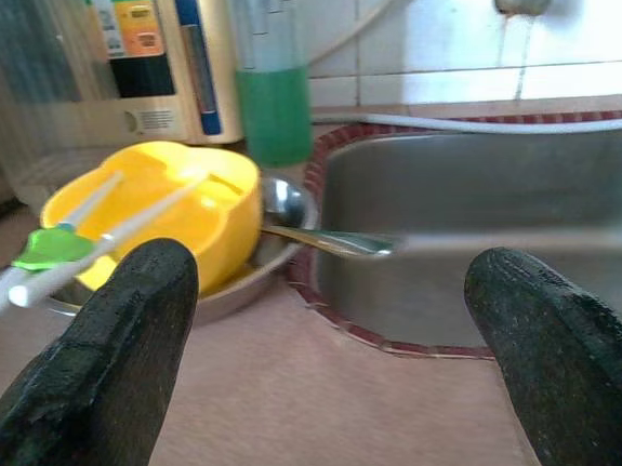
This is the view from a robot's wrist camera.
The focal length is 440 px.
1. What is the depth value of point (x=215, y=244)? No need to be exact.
7 inches
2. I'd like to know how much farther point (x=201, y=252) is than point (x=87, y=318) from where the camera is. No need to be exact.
4 inches
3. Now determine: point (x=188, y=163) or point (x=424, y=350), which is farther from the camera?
point (x=188, y=163)
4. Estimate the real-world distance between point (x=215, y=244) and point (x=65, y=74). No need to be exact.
9 inches
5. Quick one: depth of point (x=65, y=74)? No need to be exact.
12 inches
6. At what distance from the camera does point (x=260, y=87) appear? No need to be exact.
14 inches
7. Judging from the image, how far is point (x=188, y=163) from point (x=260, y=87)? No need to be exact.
5 inches
